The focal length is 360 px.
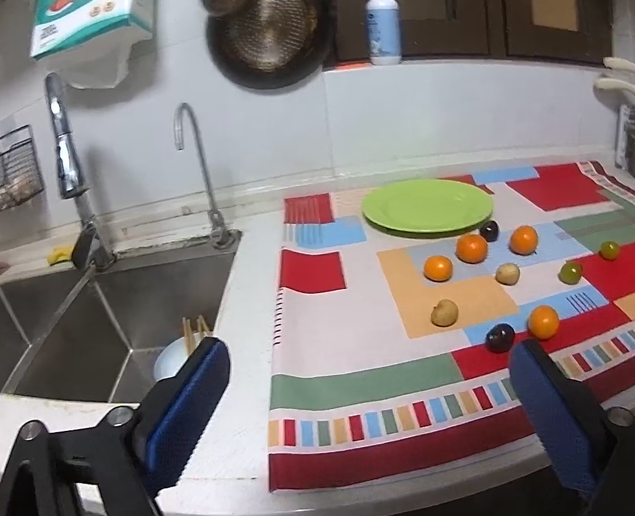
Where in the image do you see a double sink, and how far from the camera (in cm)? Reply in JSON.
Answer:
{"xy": [78, 330], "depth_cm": 56.1}

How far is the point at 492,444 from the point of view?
0.224 meters

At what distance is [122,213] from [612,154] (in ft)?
3.813

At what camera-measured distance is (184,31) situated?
1.752ft

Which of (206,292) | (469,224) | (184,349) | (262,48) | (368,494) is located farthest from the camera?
(206,292)

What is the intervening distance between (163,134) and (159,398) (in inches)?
26.11

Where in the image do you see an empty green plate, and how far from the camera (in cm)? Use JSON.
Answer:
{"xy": [427, 206], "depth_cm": 59.6}

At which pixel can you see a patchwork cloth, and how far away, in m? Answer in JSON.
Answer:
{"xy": [315, 383], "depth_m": 0.315}

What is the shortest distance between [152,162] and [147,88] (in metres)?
0.147

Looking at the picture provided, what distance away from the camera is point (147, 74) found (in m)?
0.568

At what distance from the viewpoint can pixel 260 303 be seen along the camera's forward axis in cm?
43.7

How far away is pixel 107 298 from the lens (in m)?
0.651

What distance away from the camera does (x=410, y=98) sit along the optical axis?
616mm

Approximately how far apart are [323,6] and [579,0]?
0.651 meters

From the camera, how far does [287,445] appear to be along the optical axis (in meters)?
0.256

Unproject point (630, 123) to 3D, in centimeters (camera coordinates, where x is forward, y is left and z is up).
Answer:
(57.0, -72.3, 31.5)

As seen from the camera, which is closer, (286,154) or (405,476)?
(405,476)

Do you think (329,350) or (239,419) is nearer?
(239,419)

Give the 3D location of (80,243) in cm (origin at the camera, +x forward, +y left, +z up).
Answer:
(54.9, 42.7, 2.0)

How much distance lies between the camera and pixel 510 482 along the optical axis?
22.8cm
